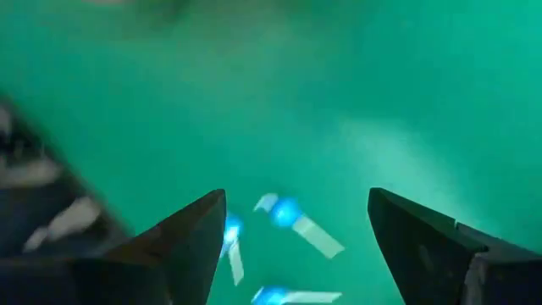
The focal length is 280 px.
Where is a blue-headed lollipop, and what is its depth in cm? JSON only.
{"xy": [289, 217], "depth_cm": 28.7}
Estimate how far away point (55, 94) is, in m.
0.31
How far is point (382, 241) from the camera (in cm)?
9.6
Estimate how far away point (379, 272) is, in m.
0.28
